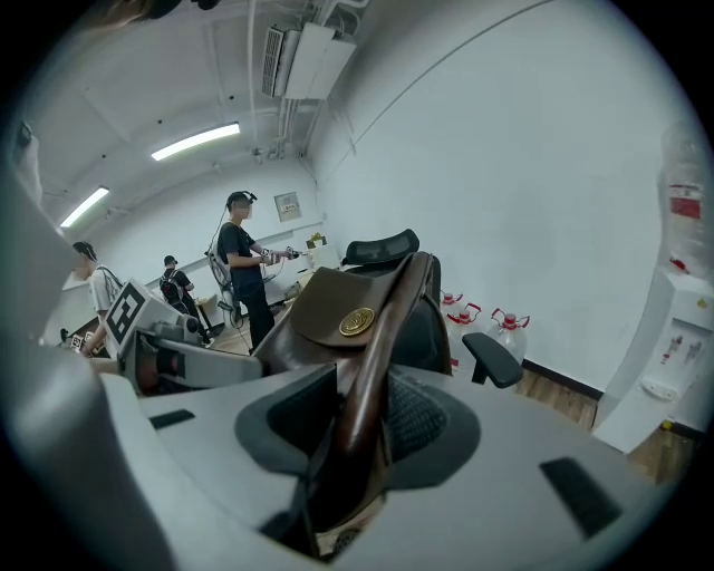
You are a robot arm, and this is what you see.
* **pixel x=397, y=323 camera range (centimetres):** 10.1
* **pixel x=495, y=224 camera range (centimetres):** 76.0
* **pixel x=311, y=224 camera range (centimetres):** 355.5
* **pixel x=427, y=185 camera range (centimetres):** 108.7
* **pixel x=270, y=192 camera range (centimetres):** 306.7
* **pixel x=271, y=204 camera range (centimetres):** 313.6
